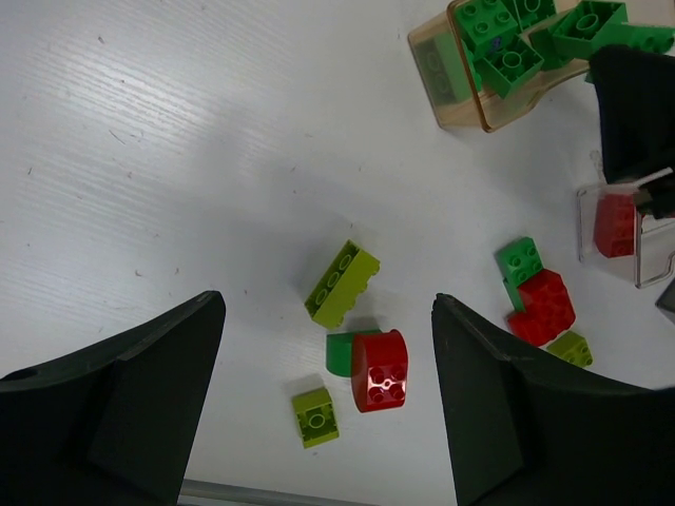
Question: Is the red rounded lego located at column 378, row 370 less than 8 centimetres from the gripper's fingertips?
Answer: no

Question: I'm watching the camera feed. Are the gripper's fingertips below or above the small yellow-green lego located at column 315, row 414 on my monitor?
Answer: above

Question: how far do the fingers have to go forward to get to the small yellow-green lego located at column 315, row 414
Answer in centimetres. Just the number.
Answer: 3.2

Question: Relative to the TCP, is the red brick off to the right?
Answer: yes

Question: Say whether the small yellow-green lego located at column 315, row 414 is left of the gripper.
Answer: yes

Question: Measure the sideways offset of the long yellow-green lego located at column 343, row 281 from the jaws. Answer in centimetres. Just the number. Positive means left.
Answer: -0.9

